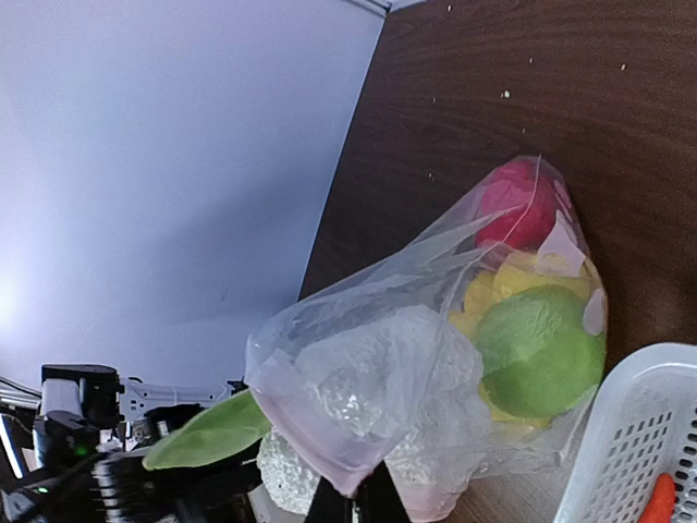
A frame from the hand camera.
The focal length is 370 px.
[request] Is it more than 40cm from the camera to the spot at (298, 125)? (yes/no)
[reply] yes
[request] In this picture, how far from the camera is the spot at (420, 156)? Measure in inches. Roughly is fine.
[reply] 19in
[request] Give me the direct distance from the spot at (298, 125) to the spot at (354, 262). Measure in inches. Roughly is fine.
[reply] 12in
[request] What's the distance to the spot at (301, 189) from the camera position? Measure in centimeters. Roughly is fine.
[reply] 74cm
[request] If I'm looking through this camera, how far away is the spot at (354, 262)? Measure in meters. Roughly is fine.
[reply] 0.58m
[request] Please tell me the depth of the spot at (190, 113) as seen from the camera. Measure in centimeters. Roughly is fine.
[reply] 59cm
